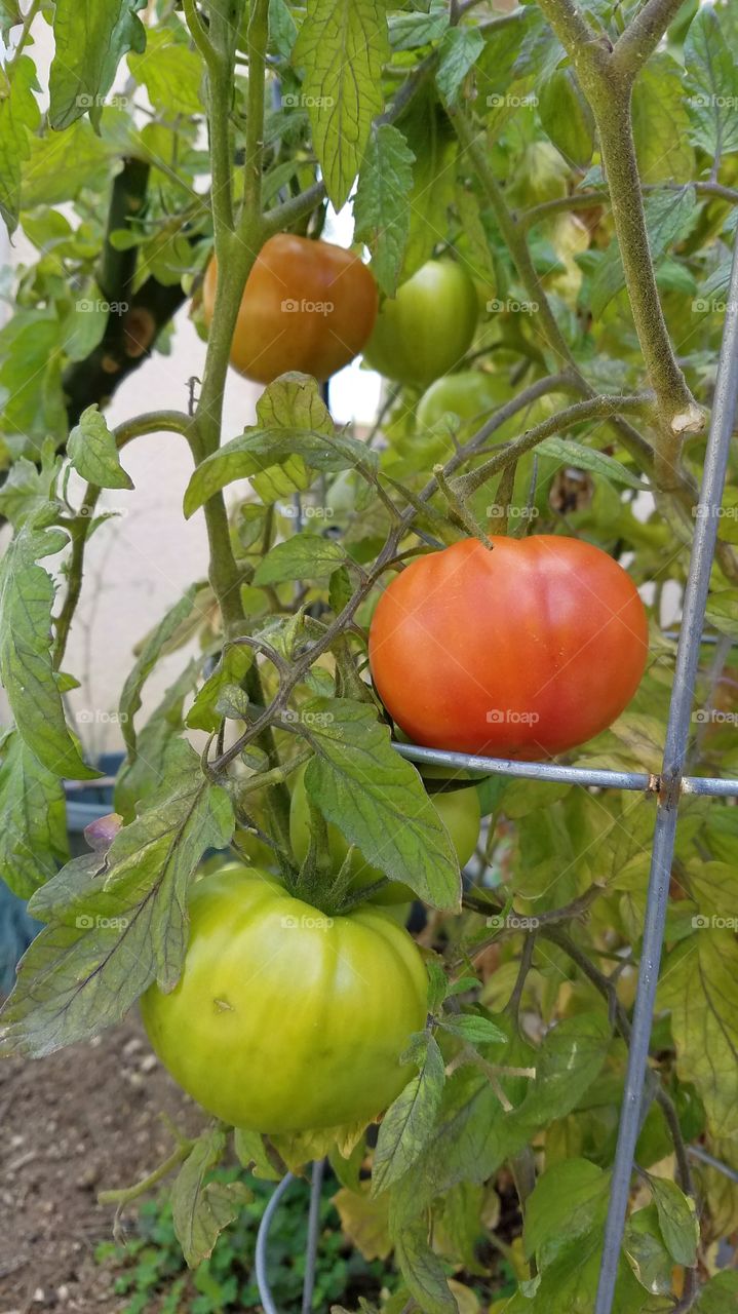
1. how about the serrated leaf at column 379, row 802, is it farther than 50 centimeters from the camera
no
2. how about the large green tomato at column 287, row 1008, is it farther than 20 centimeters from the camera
yes
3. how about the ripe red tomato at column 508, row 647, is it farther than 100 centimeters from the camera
no
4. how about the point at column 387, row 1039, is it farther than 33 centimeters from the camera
yes
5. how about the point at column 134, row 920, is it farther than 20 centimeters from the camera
yes
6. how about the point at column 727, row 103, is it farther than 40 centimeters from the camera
yes
